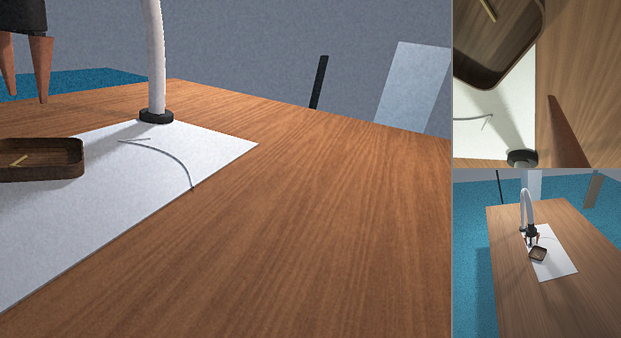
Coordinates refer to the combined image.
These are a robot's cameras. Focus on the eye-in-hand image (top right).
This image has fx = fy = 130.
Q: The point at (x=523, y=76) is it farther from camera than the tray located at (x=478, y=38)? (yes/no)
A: yes
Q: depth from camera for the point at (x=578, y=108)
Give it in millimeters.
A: 242 mm
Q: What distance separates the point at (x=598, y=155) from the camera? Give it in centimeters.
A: 36.8 cm
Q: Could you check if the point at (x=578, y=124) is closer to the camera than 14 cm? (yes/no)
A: no
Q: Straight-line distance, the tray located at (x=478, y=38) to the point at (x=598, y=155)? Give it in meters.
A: 0.411 m
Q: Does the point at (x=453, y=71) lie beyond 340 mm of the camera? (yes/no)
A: no
